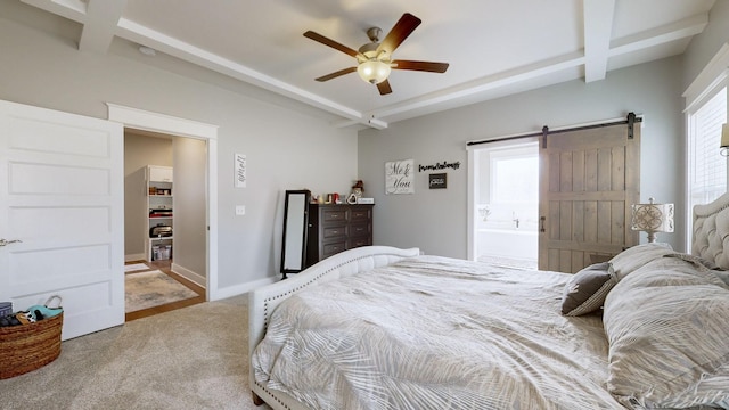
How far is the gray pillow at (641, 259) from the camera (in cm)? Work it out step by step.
Opposite edges: (610, 272), (667, 243)
Actual span: about 36.0 cm
Span in the image = sqrt((667 - 610)^2 + (272 - 243)^2) = 64 px
Focal length: about 300 px
Depth = focal length * actual span / span in the image = 300 * 36.0 / 64 = 168.8 cm
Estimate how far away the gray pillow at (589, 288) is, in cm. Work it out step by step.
Opposite edges: (565, 286), (613, 286)
Actual span: about 23.1 cm
Span in the image = 613 - 565 = 48 px
Depth = focal length * actual span / span in the image = 300 * 23.1 / 48 = 144.4 cm
